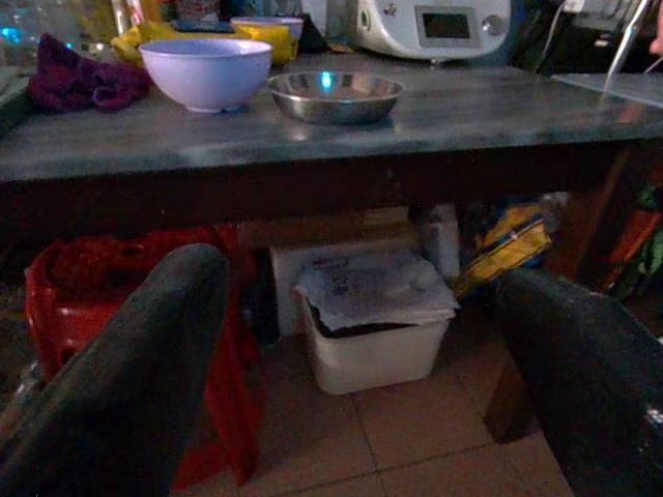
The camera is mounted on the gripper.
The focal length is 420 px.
Kindly provide the distance between the white bin at pixel (373, 332) and the spot at (369, 405). Give it in cm. Answer: 21.1cm.
distance from camera to the white bin at pixel (373, 332)? Give it in cm. Answer: 86.4cm.
Taking depth into account, what's the distance between the spot at (432, 258) and the spot at (75, 147)? Give it in cm. Answer: 81.1cm.
For my depth test, please say which of the spot at (230, 472) and the spot at (432, 258) is the farther object. Answer: The spot at (432, 258).
Please tell me the depth of the spot at (421, 254) as seen from the camera. Give it in cm. Answer: 103.9cm.
